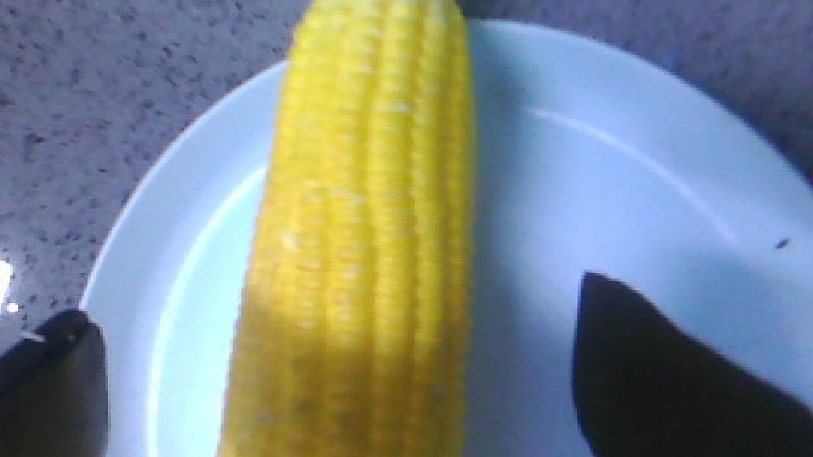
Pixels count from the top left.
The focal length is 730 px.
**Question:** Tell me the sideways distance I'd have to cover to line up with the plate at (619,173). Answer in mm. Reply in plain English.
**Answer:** Centering the tool tip on the plate at (619,173) calls for a sideways translation of 62 mm to the right.

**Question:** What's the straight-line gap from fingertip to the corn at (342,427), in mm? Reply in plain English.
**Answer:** The corn at (342,427) lies roughly 19 mm from the fingertips.

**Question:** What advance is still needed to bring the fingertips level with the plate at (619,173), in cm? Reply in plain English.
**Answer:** Along the tool axis, the plate at (619,173) sits beyond the tool tip by 5.7 cm.

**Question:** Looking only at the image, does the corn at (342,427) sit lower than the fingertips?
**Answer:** Yes.

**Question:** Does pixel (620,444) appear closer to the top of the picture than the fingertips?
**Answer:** No.

